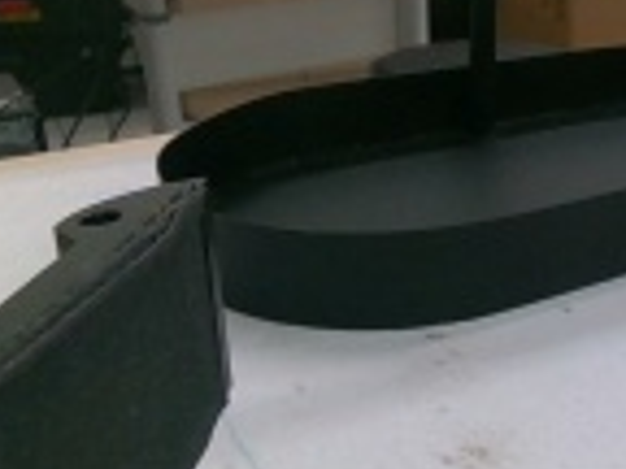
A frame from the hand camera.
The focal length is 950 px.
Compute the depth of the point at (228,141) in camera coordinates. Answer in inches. 14.8 inches
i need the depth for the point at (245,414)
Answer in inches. 9.6 inches
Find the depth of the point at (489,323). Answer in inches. 10.7 inches
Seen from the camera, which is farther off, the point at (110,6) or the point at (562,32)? The point at (110,6)
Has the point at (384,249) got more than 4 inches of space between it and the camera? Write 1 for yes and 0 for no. 1
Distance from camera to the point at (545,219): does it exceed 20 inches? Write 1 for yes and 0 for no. 0
